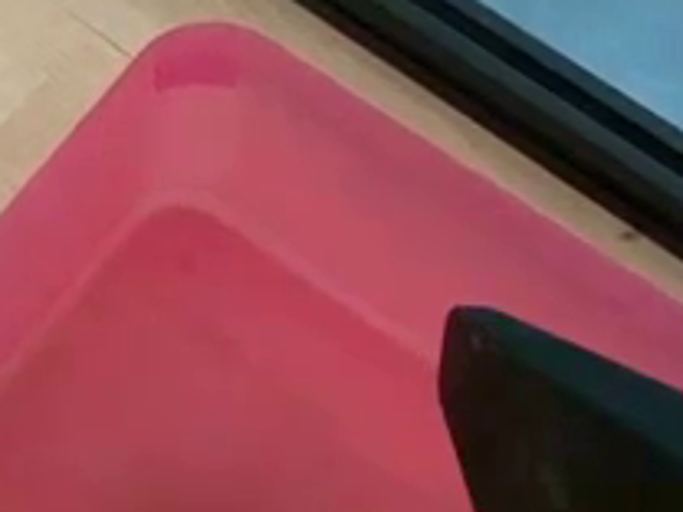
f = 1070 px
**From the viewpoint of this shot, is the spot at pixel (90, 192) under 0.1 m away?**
No

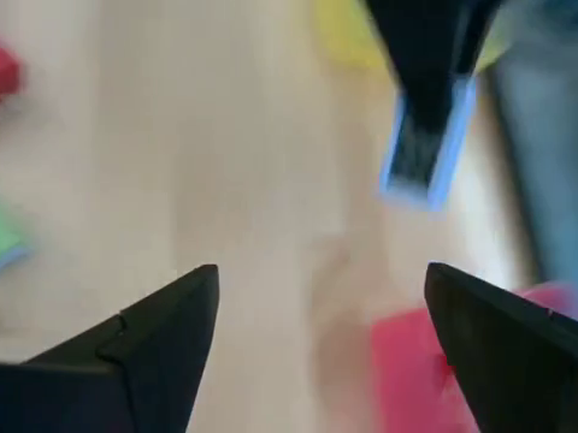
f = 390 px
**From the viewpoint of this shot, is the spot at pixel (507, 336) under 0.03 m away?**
No

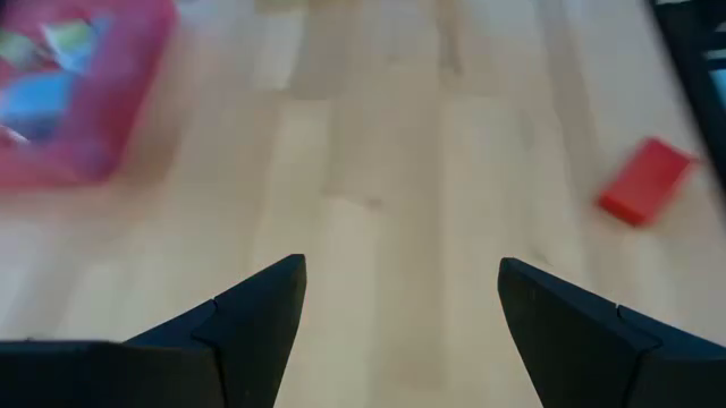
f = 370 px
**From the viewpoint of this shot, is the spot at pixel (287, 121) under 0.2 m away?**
No

